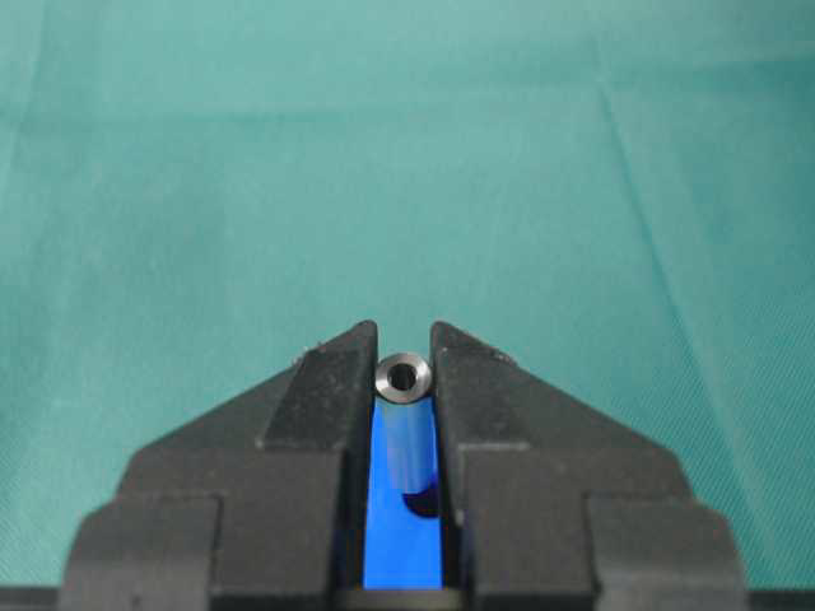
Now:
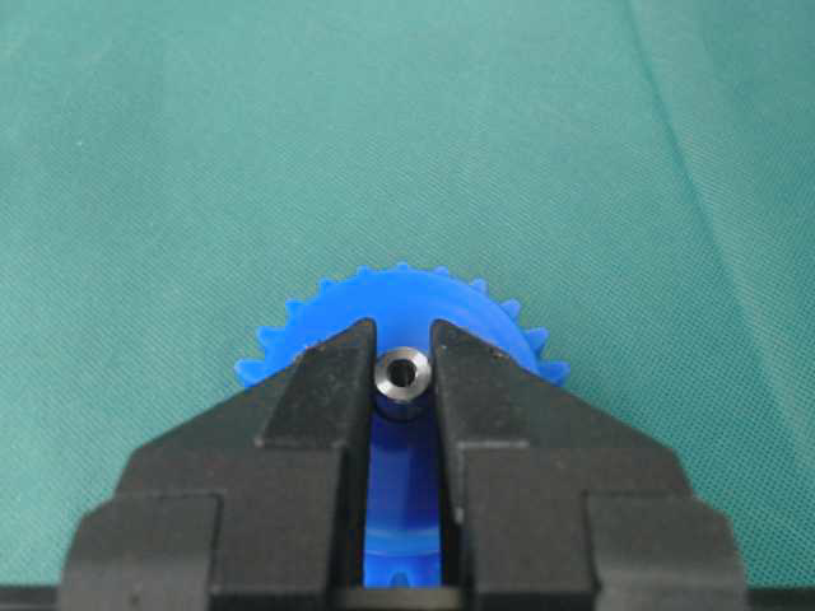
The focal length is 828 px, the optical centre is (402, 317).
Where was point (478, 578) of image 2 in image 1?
on the gripper
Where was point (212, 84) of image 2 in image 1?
[264, 213]
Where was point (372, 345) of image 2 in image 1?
on the gripper
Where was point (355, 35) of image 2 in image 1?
[386, 170]
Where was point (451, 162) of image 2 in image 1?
[468, 283]
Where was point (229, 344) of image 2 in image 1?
hidden
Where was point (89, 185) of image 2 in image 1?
[162, 301]
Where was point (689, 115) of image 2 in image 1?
[671, 242]
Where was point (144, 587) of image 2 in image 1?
on the gripper
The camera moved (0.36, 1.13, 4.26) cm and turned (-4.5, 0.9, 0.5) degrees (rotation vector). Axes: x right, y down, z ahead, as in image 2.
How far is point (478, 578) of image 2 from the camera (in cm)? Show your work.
In image 1: it moves with the camera, so can't triangulate
Estimated depth ≈ 8.1 cm
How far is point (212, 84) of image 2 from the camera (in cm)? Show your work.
In image 1: (264, 213)
Lens distortion: small
Corrected for the turn = (264, 213) rotated by (4.5, -0.9, -0.5) degrees = (247, 147)
Parallax in y = 147 - 84 = 63 px
Pixels from centre = 147 - 317 = -170 px
Depth = (focal length * move down - pixels from centre * move ahead) / parallax = (828 * 1.13 - (-170) * 4.26) / 63 = (935.64 - (-724.2)) / 63 = 1659.84 / 63 = 26.3 cm
